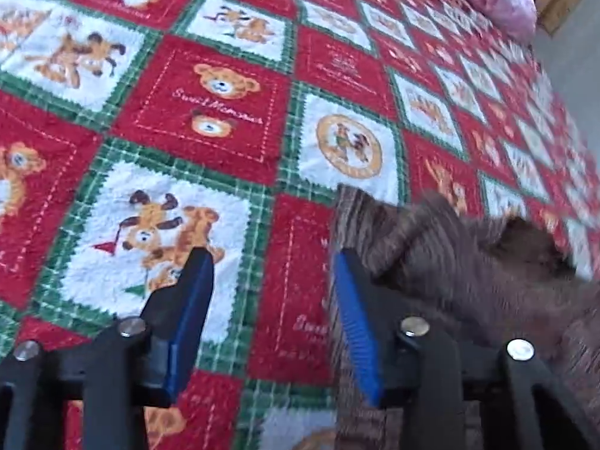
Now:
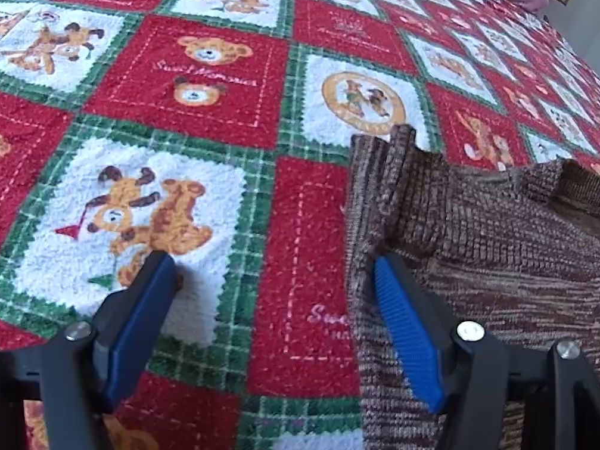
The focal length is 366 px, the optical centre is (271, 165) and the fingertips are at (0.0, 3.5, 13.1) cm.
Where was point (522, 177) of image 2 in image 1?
[470, 229]
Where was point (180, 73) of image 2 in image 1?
[197, 105]
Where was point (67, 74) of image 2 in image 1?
[92, 91]
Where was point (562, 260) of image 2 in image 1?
[496, 302]
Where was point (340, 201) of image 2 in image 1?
[322, 235]
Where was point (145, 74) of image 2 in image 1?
[165, 102]
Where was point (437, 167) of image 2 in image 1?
[401, 218]
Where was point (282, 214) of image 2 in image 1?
[278, 242]
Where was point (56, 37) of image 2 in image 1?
[79, 47]
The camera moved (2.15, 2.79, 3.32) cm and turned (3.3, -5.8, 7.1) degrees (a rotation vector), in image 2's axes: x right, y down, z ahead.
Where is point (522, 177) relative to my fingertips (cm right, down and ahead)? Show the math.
Match in image 1: (470, 229)
Lens distortion: large, but it has little effect on this depth
Corrected for the turn = (470, 229) rotated by (-3.3, 5.8, -7.1) degrees = (532, 226)
Disparity in y = 226 - 177 = 49 px
Pixels from centre = 226 - 165 = 61 px
Depth = (focal length * move down - pixels from centre * move ahead) / disparity = (366 * 2.79 - 61 * 3.32) / 49 = (1021.14 - 202.52) / 49 = 818.62 / 49 = 16.7 cm
Right of the camera ~ 13.8 cm
Down from the camera ~ 0.7 cm
From the fingertips = (right, down, depth) - fingertips = (13.8, 0.7, 16.7) - (0.0, 3.5, 13.1) = (13.8, -2.8, 3.6) cm
Between the fingers? no
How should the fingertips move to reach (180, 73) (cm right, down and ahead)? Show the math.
Match in image 1: (197, 105)
Lens distortion: small
Corrected for the turn = (197, 105) rotated by (-3.3, 5.8, -7.1) degrees = (230, 134)
Disparity in y = 134 - 73 = 61 px
Pixels from centre = 134 - 165 = -31 px
Depth = (focal length * move down - pixels from centre * move ahead) / disparity = (366 * 2.79 - (-31) * 3.32) / 61 = (1021.14 - (-102.92)) / 61 = 1124.06 / 61 = 18.4 cm
Right of the camera ~ -4.8 cm
Down from the camera ~ -4.8 cm
From the fingertips = (right, down, depth) - fingertips = (-4.8, -4.8, 18.4) - (0.0, 3.5, 13.1) = (-4.8, -8.3, 5.3) cm
Between the fingers? no
